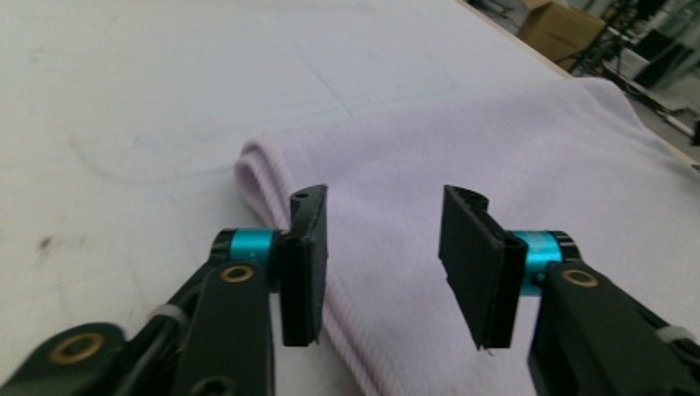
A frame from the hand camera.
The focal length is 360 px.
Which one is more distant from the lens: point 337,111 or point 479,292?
Point 337,111, I'd say.
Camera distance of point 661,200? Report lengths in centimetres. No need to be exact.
Its depth is about 28 cm.
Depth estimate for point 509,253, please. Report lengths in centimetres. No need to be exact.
I'd say 7 cm.
